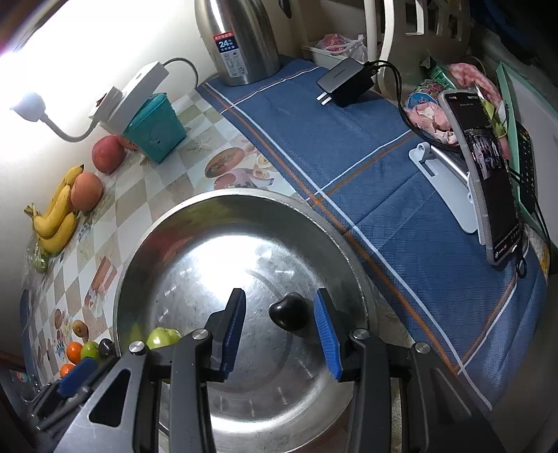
Does the dark plum-like fruit at 288,312 appear closer to the camera than the stand at 446,191 in this picture? Write 1 for yes and 0 for no.
1
At what distance from the camera does the charger at 349,82 appear? No need to be exact.
approx. 208 mm
Quick one: depth of the point at 299,76? No need to be exact.
approx. 298 mm
